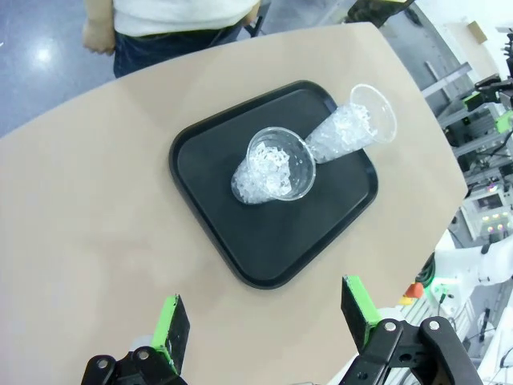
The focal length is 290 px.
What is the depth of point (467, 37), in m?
1.643
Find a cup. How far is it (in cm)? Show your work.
Position in the image: (276, 170)
Endpoints: (246, 156), (310, 188)
Size in pixels = √((310 − 246)² + (188 − 156)²) = 72 px
Real size ≈ 8.6 cm
Distance = focal length × real size / size in pixels = 290 × 8.6 / 72 = 34.6 cm
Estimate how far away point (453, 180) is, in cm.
68.6
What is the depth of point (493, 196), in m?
1.880
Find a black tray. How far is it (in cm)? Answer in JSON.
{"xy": [269, 240], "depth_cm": 43.4}
